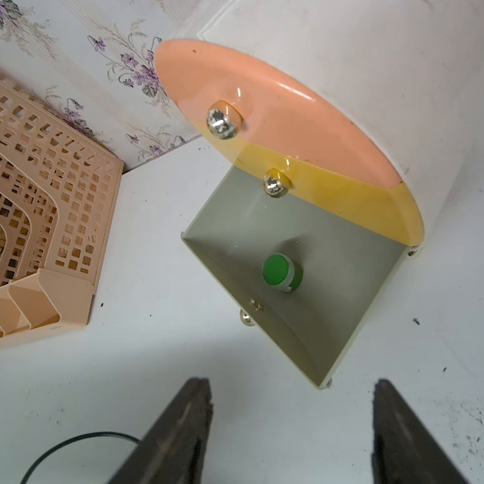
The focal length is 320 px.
Where does the peach drawer at <265, 91> sit relative to the end effector, in its frame, along all three axes? Reply in plain English. Answer: Shift 0.009 m to the left, 0.066 m up and 0.104 m forward.
